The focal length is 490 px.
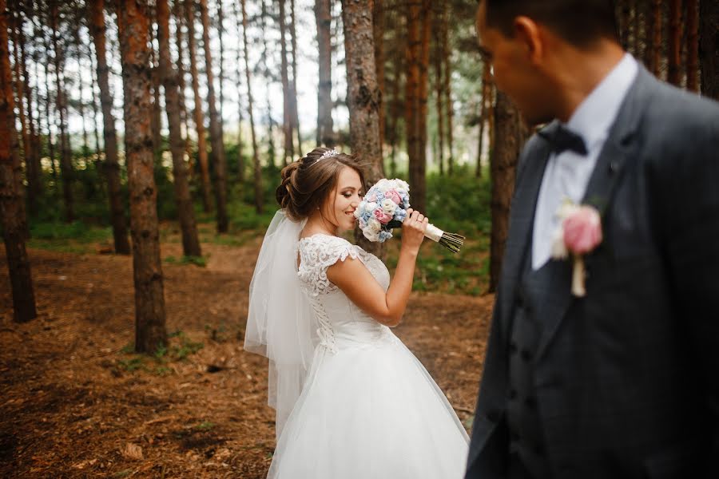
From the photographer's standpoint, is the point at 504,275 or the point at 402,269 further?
the point at 402,269

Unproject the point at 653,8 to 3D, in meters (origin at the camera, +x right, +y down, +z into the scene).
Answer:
(6.44, -5.06, 10.82)

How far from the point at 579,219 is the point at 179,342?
20.3 ft

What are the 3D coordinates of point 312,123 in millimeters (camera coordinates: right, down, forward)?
(-2762, -6870, 29250)

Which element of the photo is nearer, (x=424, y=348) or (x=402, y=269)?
(x=402, y=269)

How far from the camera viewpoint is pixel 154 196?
5.95 m

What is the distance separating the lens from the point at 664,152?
43.9 inches

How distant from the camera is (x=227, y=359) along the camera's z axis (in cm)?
619

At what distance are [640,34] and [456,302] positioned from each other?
15.0 metres

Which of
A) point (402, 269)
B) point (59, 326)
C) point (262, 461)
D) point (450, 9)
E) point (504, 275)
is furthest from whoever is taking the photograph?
point (450, 9)

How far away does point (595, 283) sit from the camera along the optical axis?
1198mm

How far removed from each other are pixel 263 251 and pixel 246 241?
1146 centimetres

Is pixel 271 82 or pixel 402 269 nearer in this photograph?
pixel 402 269

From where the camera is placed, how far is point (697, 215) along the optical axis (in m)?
1.06

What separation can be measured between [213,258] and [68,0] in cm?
619

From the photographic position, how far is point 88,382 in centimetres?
538

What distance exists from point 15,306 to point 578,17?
314 inches

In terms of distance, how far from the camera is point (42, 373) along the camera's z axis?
5.59 meters

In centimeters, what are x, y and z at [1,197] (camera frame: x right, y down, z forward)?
(-466, -54, 643)

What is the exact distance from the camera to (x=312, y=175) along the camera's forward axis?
282 cm

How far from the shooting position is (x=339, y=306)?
2.81 meters

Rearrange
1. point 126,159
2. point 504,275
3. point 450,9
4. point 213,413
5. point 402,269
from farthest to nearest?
1. point 450,9
2. point 126,159
3. point 213,413
4. point 402,269
5. point 504,275

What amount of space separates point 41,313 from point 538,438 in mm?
8025
